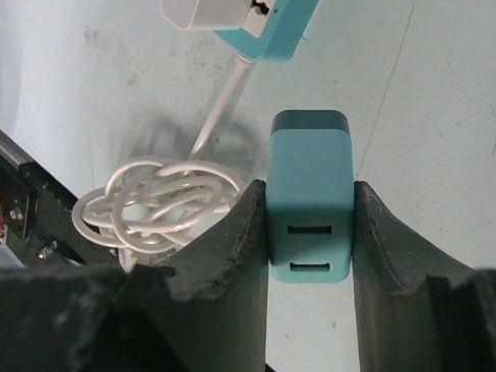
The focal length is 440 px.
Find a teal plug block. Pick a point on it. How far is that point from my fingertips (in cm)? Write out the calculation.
Where the fingertips would meet: at (311, 189), depth ≈ 14.9 cm
Teal plug block: at (311, 181), depth ≈ 12.5 cm
Ahead = object depth - fingertip depth = 12.5 - 14.9 = -2.4 cm
Right of the fingertips ≈ 0.0 cm
Down from the fingertips ≈ -0.5 cm
Distance = √(ahead² + right² + down²) = √((-2.4)² + 0.0² + (-0.5)²) = 2.5 cm
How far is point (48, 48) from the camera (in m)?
0.432
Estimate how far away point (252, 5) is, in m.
0.261
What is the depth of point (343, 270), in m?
0.134
